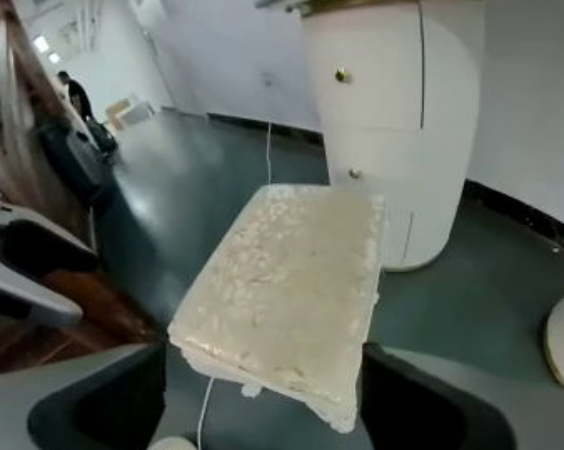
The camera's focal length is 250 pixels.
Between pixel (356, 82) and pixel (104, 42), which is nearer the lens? Pixel (356, 82).
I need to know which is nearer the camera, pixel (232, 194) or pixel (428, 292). Pixel (428, 292), I think.
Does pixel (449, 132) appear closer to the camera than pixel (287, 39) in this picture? Yes.
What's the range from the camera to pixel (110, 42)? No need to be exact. 3546 mm.
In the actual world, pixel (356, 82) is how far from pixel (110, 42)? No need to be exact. It comes to 5606 mm.
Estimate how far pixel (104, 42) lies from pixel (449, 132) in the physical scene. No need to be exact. roughly 5972 mm
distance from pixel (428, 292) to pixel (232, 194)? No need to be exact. approx 968 mm
